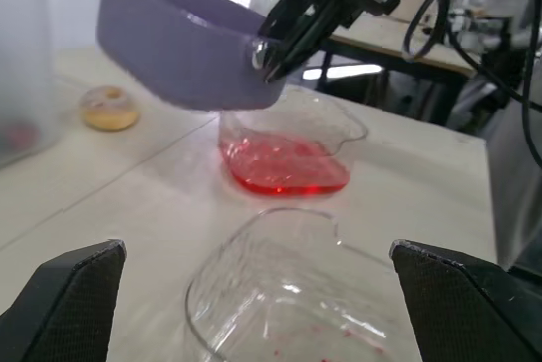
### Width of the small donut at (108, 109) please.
about 7.1 cm

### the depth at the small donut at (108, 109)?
about 49.8 cm

